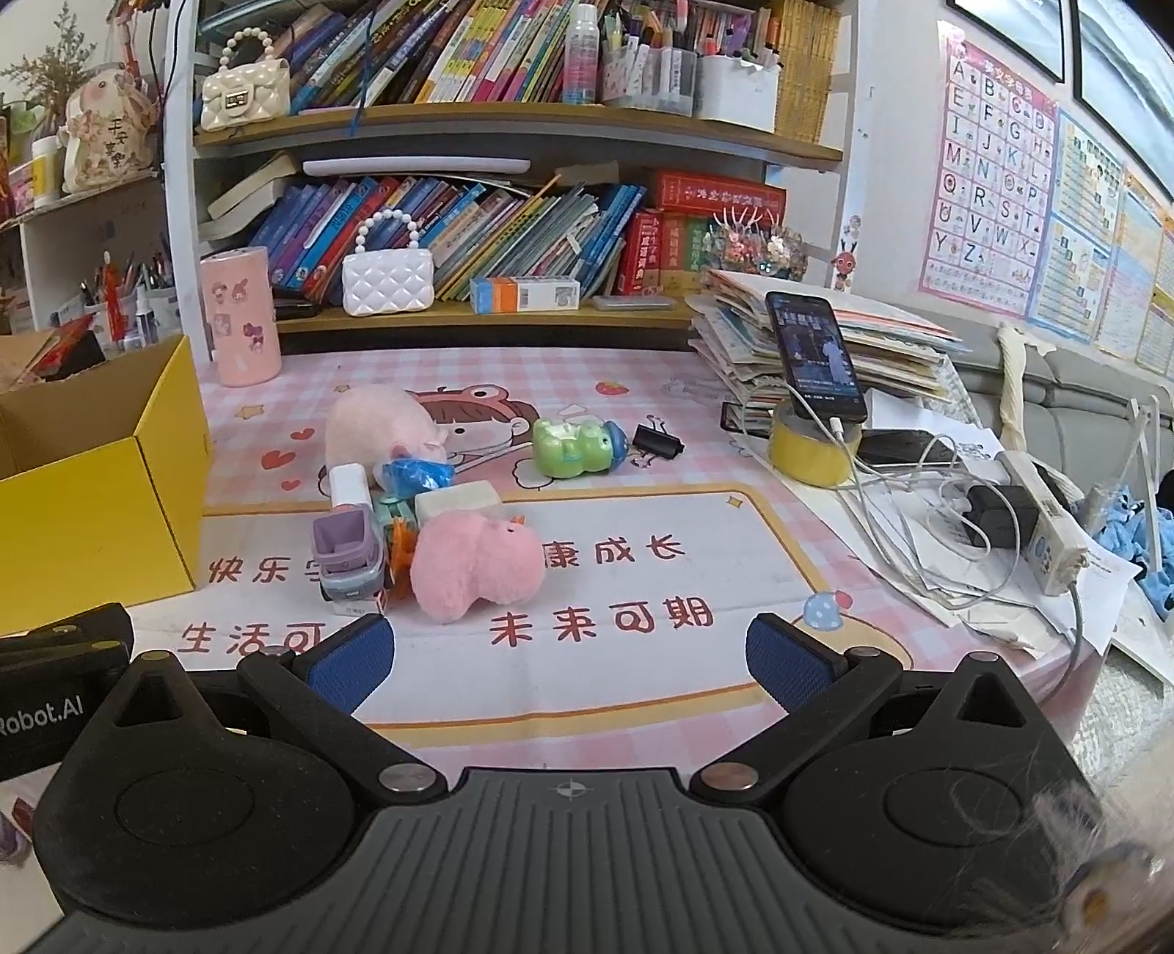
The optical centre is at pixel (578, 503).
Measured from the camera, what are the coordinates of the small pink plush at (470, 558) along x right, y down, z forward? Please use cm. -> (-5.3, 3.9, 29.8)
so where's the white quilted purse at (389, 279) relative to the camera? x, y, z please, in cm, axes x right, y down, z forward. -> (-23.6, -27.6, 66.8)
